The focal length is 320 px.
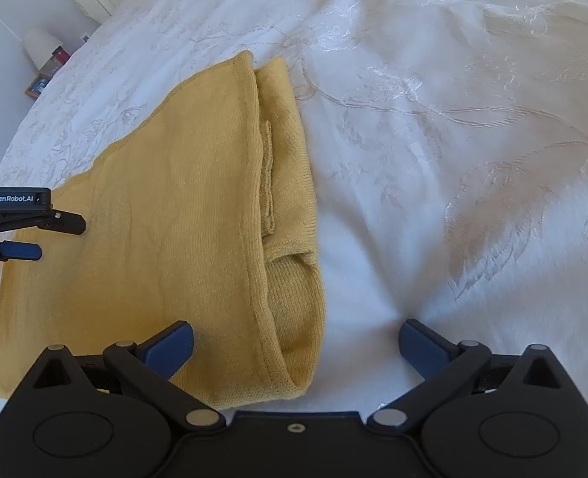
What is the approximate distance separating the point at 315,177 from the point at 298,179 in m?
0.010

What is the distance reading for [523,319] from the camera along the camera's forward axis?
0.311ft

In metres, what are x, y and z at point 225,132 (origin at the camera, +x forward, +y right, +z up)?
(0.193, -0.044, 0.069)

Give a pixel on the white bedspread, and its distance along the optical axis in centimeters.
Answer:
[464,184], 12.4 centimeters

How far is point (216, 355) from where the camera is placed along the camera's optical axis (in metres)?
0.136

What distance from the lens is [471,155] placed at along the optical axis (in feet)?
0.414

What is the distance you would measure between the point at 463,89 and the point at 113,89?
475 mm

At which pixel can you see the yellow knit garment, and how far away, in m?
(158, 236), 0.184 m

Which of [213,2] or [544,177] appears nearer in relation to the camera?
[544,177]

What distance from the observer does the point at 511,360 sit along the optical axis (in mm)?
72

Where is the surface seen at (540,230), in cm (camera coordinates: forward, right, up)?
(9.9, 9.9, 0.5)

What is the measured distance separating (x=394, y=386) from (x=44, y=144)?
699 millimetres

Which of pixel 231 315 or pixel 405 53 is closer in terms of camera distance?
pixel 231 315

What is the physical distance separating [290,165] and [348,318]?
8.3 cm

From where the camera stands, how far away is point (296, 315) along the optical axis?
132 millimetres

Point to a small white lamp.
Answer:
[39, 46]

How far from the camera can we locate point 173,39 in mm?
387

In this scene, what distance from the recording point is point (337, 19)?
227mm

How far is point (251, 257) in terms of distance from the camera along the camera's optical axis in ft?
0.479
